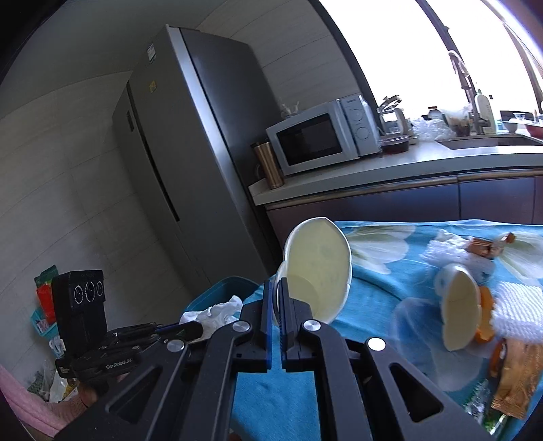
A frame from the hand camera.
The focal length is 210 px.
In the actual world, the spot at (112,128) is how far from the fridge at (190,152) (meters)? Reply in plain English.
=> The straight-line distance between the spot at (112,128) and the fridge at (190,152) is 1.025 metres.
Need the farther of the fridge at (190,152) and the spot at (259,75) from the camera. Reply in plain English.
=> Between the fridge at (190,152) and the spot at (259,75), the one lying at greater depth is the spot at (259,75).
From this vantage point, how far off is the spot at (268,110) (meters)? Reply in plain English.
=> The spot at (268,110) appears at a camera distance of 1.025 metres.
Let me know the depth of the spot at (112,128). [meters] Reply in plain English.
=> The z-distance from the camera to the spot at (112,128) is 1.073 metres.
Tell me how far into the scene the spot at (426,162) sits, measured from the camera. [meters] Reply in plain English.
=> The camera is separated from the spot at (426,162) by 0.447 metres.
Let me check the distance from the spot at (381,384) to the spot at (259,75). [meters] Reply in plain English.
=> Taking depth into account, the spot at (381,384) and the spot at (259,75) are 1.396 metres apart.
